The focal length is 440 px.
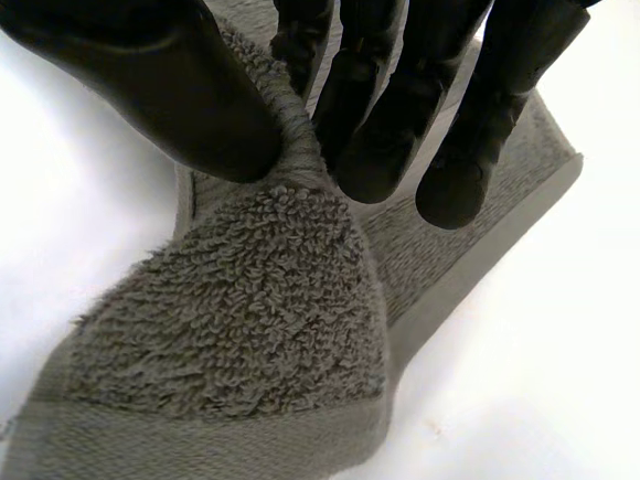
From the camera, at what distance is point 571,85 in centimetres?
40.2

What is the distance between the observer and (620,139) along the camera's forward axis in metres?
0.406

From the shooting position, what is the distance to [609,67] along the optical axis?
448 mm

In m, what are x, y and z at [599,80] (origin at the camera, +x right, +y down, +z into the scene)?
(0.279, -0.159, 0.430)

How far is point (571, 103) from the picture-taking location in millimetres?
392

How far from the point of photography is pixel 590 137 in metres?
0.387

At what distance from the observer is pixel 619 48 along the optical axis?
472 mm

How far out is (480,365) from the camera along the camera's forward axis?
273mm

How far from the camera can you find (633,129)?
16.63 inches

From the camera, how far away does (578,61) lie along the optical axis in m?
0.427
